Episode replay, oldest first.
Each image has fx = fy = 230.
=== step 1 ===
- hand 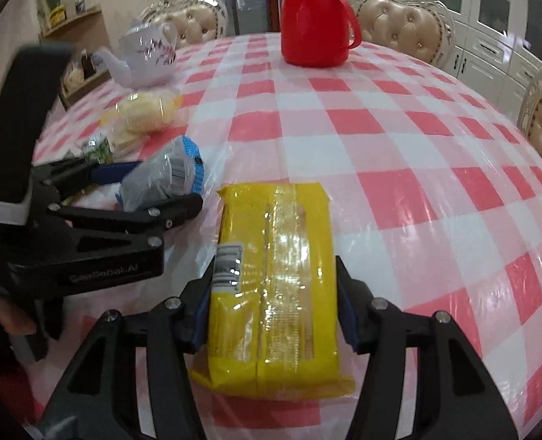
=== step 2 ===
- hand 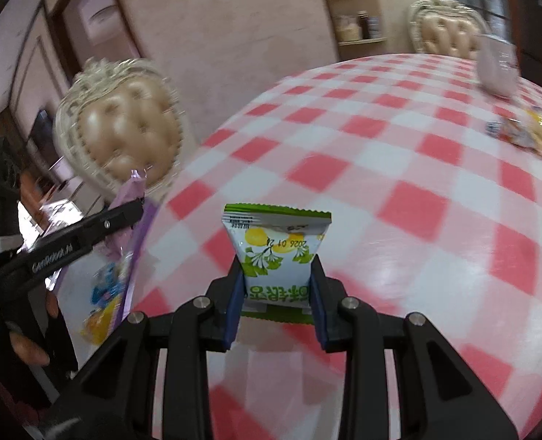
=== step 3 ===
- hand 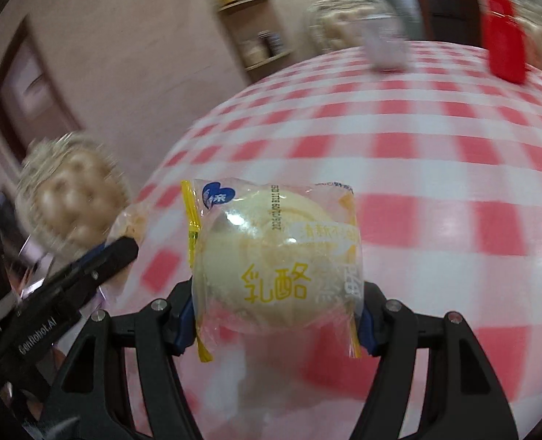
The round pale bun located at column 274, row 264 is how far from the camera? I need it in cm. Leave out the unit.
8.1

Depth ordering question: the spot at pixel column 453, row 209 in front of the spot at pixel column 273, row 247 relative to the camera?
No.

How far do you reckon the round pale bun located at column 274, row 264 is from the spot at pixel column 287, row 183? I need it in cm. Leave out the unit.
18.4

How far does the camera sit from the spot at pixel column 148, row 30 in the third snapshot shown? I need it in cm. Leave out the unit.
64.6

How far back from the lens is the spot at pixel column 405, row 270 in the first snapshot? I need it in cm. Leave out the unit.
12.4

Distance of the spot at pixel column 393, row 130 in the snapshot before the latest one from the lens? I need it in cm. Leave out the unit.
24.6

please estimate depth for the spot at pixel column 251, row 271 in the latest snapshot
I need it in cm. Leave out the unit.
8.1

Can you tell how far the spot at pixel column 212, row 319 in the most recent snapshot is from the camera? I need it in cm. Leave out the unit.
8.5

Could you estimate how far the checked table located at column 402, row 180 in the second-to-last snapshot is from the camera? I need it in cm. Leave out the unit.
18.8

